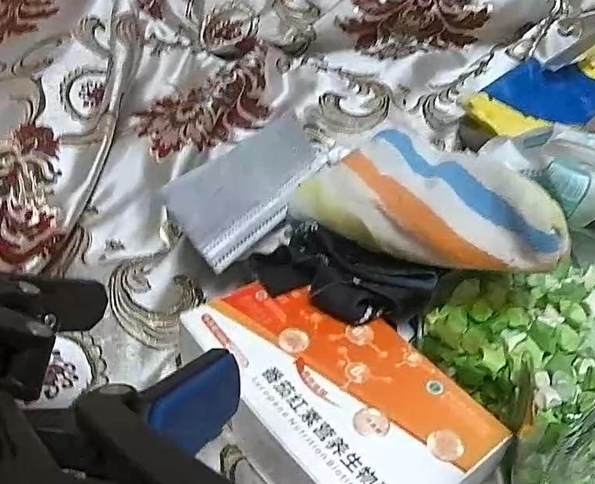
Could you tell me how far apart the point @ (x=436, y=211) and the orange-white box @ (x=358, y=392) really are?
3.2 inches
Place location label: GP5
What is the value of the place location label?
GP5
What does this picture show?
A gripper reaches over a shiny patterned fabric holding a printed box, a striped soft item, a black cloth, a flat grey item and a pile of green pieces.
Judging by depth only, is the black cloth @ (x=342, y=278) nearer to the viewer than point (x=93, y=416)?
no
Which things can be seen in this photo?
Box, striped item, black cloth, grey flat item, green pieces, patterned fabric, gripper
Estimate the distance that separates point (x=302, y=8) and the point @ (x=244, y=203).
14.4 inches
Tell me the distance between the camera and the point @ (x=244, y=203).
11.7 inches
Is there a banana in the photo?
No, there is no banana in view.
